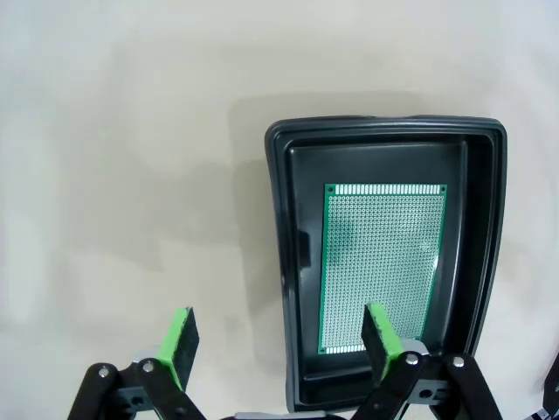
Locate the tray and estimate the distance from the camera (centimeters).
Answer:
(280, 220), 14.8 centimeters

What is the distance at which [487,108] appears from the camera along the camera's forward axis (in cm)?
17.1

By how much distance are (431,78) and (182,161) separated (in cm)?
15.7

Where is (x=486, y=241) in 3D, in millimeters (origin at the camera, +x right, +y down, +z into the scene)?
(129, 17, 166)

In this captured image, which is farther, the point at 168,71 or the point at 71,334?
the point at 71,334

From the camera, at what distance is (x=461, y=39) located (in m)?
0.158

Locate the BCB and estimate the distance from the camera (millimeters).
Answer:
[380, 253], 191 millimeters

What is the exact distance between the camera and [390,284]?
7.74 inches

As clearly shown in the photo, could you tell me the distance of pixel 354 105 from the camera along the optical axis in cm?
16.8

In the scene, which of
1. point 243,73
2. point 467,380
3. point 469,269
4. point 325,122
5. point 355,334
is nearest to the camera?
point 467,380

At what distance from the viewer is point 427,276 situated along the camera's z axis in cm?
19.7

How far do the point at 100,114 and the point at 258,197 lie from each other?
0.109 m

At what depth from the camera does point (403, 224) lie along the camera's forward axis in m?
0.186

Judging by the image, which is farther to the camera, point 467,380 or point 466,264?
point 466,264

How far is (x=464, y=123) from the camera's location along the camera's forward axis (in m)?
0.143

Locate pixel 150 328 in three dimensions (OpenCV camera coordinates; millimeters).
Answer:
(-90, 80, 198)

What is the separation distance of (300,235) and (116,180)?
0.115m

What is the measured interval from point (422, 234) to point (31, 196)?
0.264 m

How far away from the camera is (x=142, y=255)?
0.184 m
